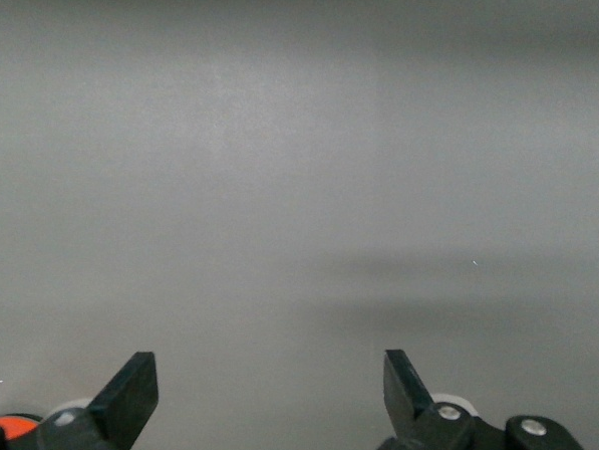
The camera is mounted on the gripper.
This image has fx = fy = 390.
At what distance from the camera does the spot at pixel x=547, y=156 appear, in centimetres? ~51.0 cm.
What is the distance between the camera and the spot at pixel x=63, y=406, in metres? ~0.589 m.
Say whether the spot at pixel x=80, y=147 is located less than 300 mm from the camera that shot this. No.
